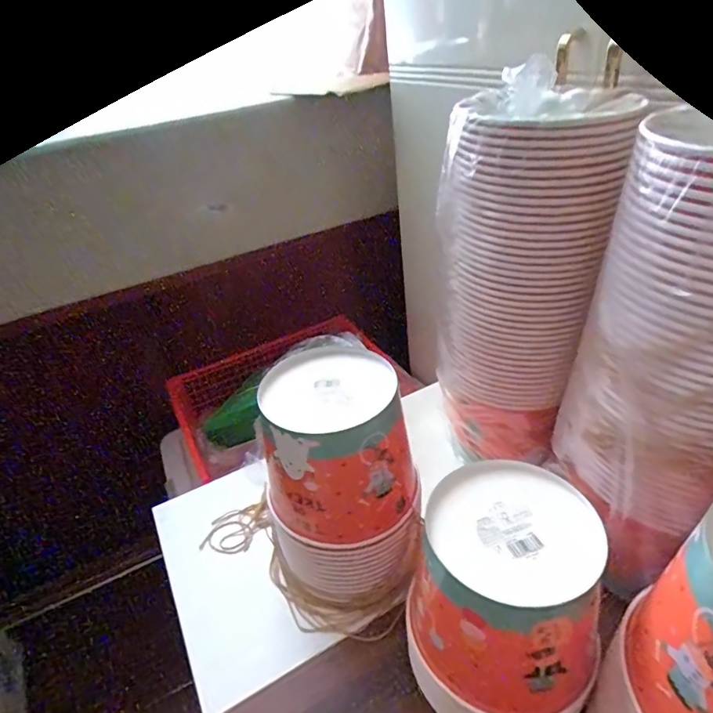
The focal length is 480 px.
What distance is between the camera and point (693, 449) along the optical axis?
14.09 inches

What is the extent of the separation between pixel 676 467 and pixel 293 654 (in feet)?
1.279

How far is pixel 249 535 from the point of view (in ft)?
1.935

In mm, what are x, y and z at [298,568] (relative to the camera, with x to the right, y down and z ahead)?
(-65, 235, 528)

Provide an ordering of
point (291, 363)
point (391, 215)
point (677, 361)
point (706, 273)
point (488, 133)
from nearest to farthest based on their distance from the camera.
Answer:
point (706, 273) → point (677, 361) → point (488, 133) → point (291, 363) → point (391, 215)

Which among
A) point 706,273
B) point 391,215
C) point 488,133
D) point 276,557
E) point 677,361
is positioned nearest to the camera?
point 706,273

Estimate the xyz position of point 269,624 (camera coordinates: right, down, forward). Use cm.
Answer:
(-9.1, 28.2, 50.3)

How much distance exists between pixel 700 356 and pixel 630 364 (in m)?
0.049

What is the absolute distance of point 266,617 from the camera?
507 mm

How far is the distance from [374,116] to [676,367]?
40.40 inches

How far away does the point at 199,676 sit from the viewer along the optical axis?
463mm

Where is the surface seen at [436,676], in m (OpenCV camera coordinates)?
(0.067, 0.266, 0.396)

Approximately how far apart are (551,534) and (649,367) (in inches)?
5.75

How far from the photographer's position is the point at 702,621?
26.1cm

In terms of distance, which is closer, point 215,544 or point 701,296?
point 701,296

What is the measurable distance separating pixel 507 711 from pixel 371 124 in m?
1.147

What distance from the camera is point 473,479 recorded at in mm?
411

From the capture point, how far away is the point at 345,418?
0.409m

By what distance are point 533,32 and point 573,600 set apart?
183.1cm

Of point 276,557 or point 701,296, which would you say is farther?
point 276,557

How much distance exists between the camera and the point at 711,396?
1.089 ft

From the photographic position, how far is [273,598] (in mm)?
524

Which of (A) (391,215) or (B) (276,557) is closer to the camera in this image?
(B) (276,557)
